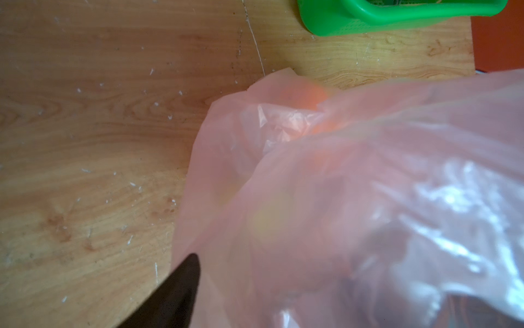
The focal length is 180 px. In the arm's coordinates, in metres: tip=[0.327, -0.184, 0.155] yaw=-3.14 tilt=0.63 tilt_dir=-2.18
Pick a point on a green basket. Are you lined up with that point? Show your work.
Green basket: pixel (330, 17)
Going straight down, the gripper lands at: (220, 208)
Gap right in the picture ≈ 0.114 m
Gap up in the picture ≈ 0.211 m
Picture right, in the arm's axes = (cos(yaw), sin(yaw)) = (cos(-3.14), sin(-3.14)) = (-1.000, -0.002)
Picture up, in the arm's axes = (-sin(yaw), cos(yaw)) = (0.002, -1.000)
Move = gap right · picture right + gap up · picture up = 0.114 · (-1.000, -0.002) + 0.211 · (0.002, -1.000) = (-0.114, -0.211) m
New position = tip + move = (0.327, -0.184) + (-0.114, -0.211) = (0.213, -0.395) m
Distance to move = √((-0.114)² + (-0.211)²) = 0.240 m
Lined up (within 0.02 m)? 0.240 ≥ 0.02, so no
